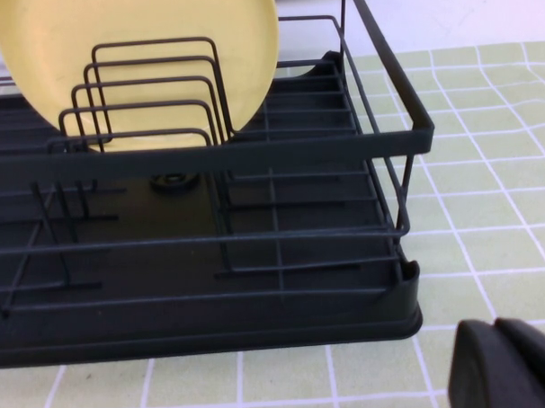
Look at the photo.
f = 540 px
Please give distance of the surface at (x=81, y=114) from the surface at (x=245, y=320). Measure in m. ~0.210 m
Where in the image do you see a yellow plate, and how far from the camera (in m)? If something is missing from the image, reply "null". (x=135, y=21), 0.407 m
